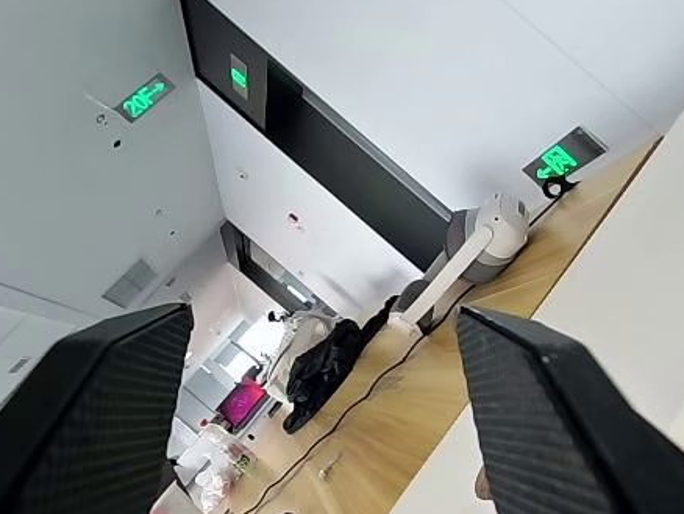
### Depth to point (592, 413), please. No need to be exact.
About 6 centimeters.

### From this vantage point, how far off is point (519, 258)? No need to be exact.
About 73 centimeters.

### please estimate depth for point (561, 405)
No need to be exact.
About 6 centimeters.

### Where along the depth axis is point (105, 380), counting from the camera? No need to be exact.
About 7 centimeters.

